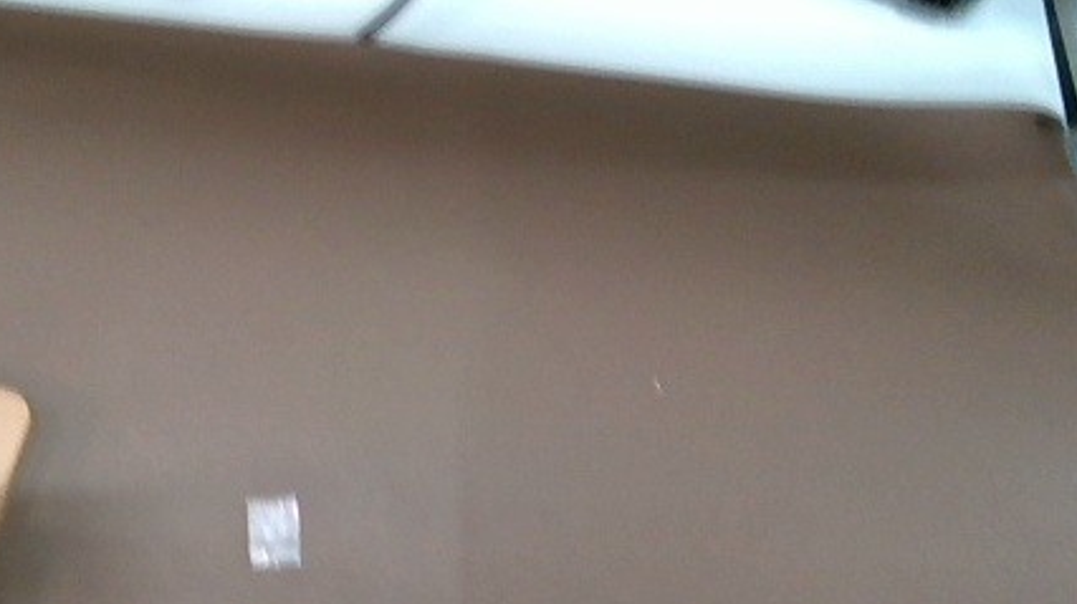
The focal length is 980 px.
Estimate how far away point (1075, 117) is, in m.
0.634
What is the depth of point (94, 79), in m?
0.535
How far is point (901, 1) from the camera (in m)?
0.641
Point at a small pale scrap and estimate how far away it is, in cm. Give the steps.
Location: (271, 516)
Opposite edges: (274, 499), (274, 569)
Size in pixels = 569 − 499 = 70 px
Actual size ≈ 3.3 cm
Distance = focal length × actual size ÷ size in pixels = 980 × 3.3 ÷ 70 = 46.2 cm
